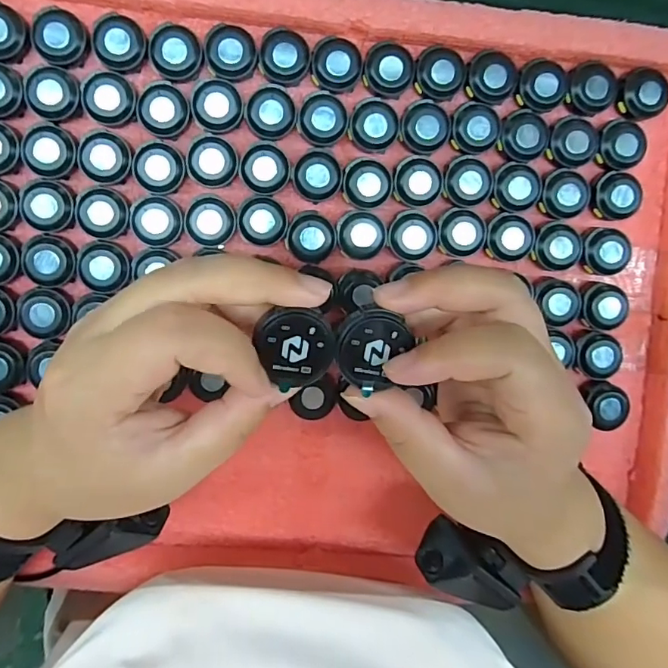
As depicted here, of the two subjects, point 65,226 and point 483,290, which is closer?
point 483,290

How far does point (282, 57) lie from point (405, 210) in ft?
0.371

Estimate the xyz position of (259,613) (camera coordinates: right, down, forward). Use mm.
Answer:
(-37, 132, 256)

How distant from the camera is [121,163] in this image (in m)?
0.257

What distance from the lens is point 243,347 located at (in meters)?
0.159

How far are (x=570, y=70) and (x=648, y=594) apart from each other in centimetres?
29.9

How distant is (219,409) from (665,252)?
11.71 inches

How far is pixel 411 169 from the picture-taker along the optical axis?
279 mm

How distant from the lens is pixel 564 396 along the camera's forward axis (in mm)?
183

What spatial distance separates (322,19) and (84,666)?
339 mm

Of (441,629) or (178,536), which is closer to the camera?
(441,629)

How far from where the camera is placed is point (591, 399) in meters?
0.324

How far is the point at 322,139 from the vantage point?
10.75 inches

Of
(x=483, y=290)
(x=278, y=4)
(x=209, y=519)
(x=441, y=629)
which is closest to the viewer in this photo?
(x=483, y=290)

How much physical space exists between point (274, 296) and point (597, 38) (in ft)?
0.844

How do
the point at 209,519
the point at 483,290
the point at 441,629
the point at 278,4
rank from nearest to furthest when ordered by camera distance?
the point at 483,290, the point at 278,4, the point at 441,629, the point at 209,519

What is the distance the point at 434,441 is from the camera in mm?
192

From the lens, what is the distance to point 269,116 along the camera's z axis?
0.858 ft

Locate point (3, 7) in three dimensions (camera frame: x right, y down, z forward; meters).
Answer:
(-0.181, -0.177, 0.232)

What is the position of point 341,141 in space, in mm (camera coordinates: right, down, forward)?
(4, -117, 283)

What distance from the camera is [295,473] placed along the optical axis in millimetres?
324

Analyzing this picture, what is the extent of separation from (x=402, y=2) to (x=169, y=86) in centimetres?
13.9

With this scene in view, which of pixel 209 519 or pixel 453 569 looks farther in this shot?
pixel 209 519
